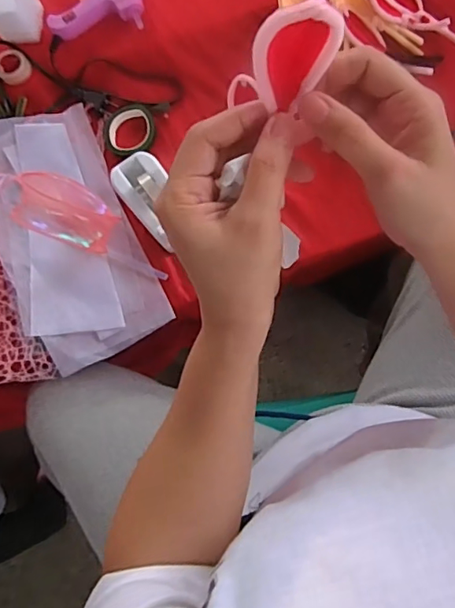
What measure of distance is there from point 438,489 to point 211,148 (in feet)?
0.719

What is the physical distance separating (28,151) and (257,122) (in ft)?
1.310

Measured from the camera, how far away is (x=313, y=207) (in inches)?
21.10

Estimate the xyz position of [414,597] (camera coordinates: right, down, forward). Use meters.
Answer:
(0.081, 0.123, 0.205)

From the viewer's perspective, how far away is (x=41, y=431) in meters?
0.579

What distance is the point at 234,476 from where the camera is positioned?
0.337 m

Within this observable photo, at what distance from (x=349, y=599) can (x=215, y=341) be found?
14.6 centimetres

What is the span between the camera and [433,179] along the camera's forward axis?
9.86 inches

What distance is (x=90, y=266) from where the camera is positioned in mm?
579

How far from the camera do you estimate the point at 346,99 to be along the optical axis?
0.295 meters

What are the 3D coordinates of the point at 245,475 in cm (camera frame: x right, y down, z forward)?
(1.7, 11.5, 34.8)

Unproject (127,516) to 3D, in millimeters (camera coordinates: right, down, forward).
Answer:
(-59, 136, 346)

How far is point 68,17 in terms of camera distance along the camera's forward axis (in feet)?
1.939

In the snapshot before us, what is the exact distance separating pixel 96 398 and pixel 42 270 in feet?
0.493

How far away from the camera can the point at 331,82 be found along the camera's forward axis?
26.4 centimetres

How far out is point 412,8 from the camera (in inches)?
21.49
